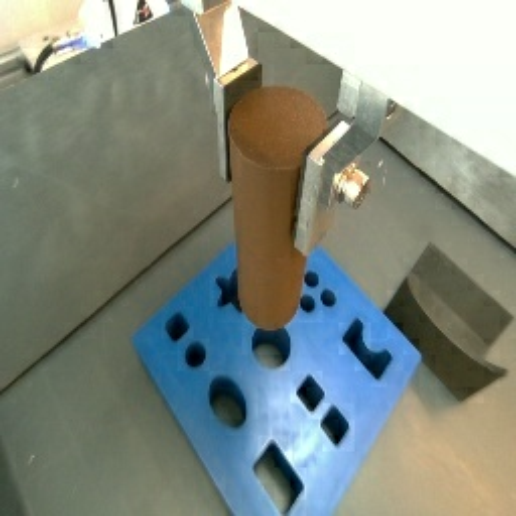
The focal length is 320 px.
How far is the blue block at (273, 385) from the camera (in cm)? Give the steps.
Real span ≈ 23.0 cm
Edge pixels: (198, 455), (367, 300)
Span in the image = √((367 − 198)² + (455 − 300)²) = 229 px
Depth = focal length × real span ÷ span in the image = 320 × 23.0 ÷ 229 = 32.1 cm
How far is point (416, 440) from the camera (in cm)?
36.4
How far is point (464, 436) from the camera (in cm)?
36.9
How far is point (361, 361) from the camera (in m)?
0.373
